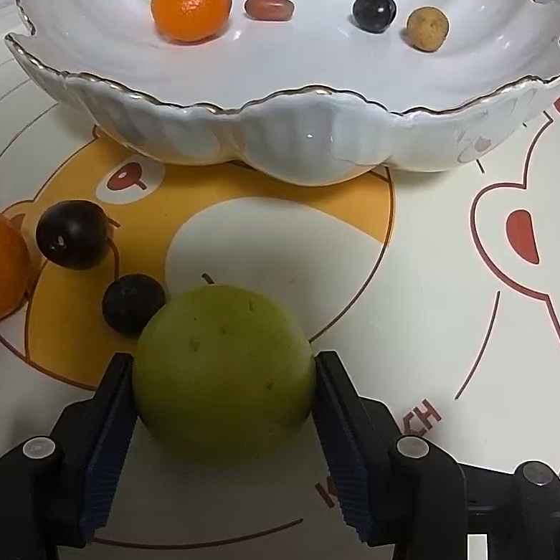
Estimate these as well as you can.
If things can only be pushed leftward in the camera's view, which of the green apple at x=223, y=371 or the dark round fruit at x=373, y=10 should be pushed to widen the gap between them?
the green apple
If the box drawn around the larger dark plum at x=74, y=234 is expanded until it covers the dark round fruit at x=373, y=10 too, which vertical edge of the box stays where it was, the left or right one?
left
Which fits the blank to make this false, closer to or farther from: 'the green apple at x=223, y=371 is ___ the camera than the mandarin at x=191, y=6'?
farther from
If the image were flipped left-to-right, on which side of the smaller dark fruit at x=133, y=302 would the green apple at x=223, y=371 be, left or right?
left
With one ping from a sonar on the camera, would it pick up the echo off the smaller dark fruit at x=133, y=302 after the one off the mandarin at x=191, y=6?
no
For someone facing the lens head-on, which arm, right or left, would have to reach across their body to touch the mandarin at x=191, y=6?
left
